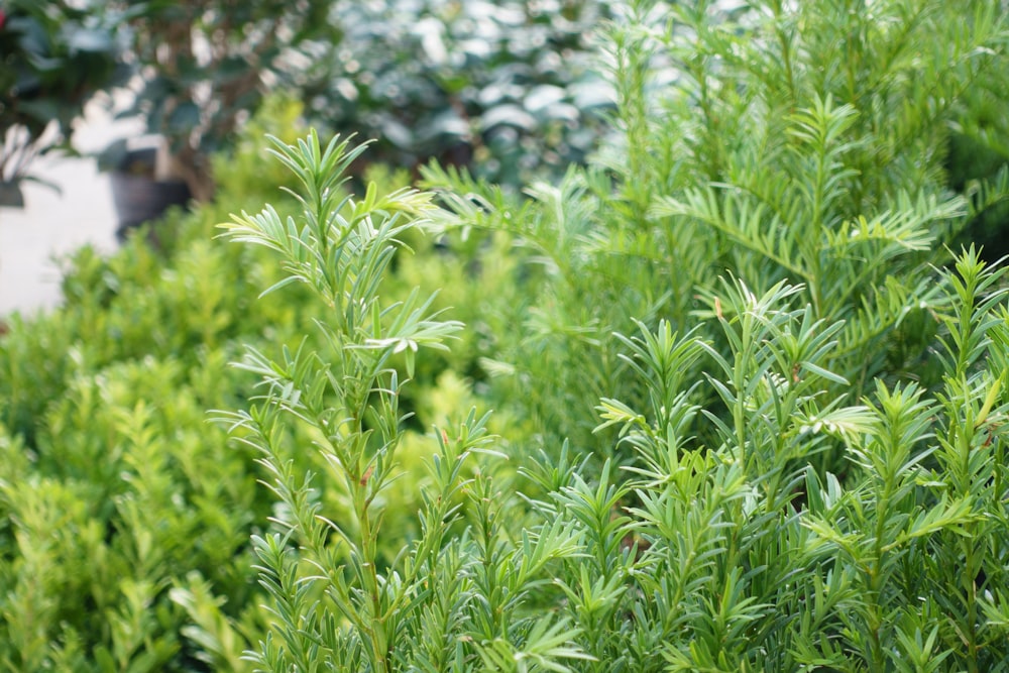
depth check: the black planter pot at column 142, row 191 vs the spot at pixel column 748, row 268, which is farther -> black planter pot at column 142, row 191
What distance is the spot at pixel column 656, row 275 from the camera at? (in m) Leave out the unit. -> 2.23
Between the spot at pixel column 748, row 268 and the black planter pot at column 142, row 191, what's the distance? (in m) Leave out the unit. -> 2.37
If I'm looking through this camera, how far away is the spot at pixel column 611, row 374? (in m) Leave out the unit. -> 2.21
